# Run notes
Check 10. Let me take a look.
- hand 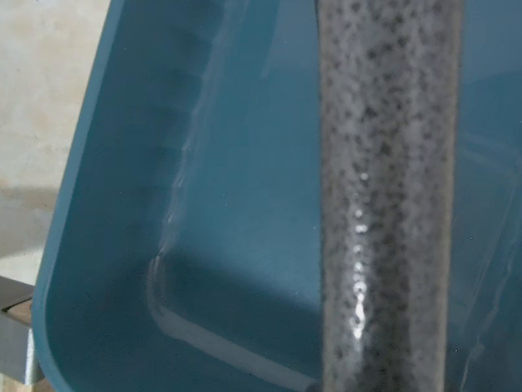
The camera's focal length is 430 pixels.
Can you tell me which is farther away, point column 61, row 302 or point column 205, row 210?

point column 205, row 210

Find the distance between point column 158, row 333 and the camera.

around 29.9 centimetres

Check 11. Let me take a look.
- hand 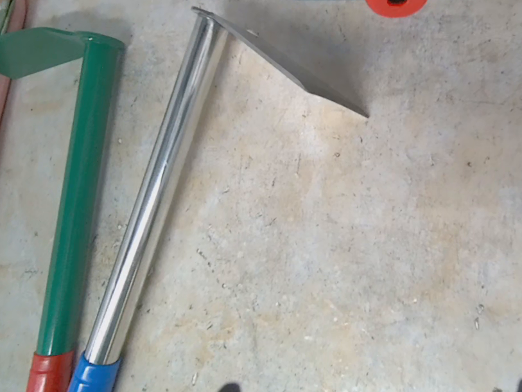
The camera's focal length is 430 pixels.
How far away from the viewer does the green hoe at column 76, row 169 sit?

around 38.4 centimetres

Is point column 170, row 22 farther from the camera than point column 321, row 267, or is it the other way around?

point column 170, row 22

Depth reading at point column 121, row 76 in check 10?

around 23.6 centimetres

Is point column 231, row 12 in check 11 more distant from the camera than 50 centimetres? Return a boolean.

false

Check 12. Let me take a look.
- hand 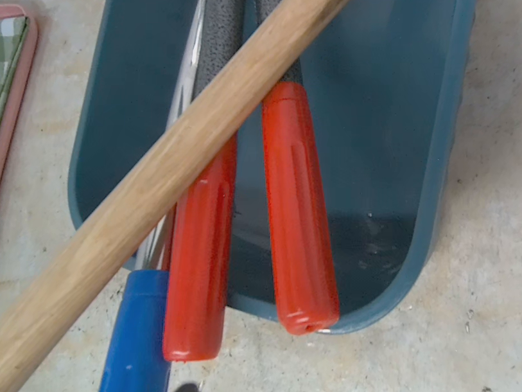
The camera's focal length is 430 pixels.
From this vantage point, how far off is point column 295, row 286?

around 18.0 centimetres

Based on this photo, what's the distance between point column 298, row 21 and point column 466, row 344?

around 18.0 centimetres

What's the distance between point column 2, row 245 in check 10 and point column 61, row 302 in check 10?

around 12.7 centimetres

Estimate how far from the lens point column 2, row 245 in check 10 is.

around 35.9 centimetres

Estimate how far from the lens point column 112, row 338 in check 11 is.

around 35.2 centimetres

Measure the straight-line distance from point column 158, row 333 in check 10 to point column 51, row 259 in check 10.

around 8.2 centimetres

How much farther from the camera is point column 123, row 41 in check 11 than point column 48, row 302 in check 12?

18.3 centimetres

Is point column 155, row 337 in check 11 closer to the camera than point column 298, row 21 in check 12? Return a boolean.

false

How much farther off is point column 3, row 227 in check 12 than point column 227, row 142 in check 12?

around 30.2 centimetres

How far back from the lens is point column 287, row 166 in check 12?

around 19.1 centimetres

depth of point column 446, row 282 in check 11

around 21.5 centimetres

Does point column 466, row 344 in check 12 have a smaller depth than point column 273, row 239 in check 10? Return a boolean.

true

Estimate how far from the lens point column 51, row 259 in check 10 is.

around 24.6 centimetres

